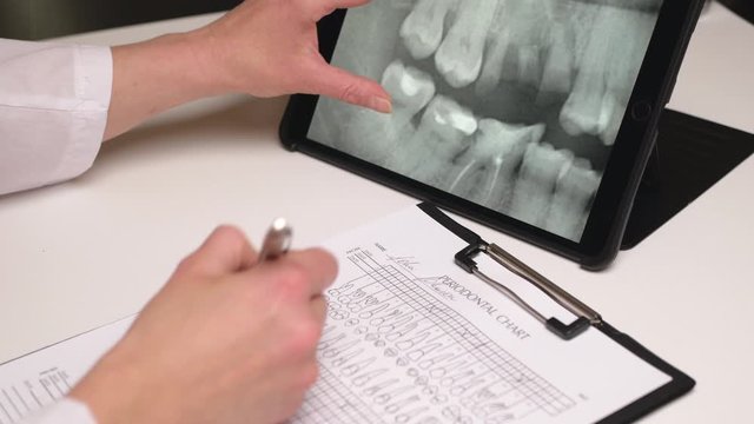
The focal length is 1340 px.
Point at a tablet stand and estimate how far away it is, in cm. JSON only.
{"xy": [682, 170], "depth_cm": 96.7}
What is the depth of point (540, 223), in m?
0.89
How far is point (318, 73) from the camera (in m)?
0.94
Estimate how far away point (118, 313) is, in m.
0.83
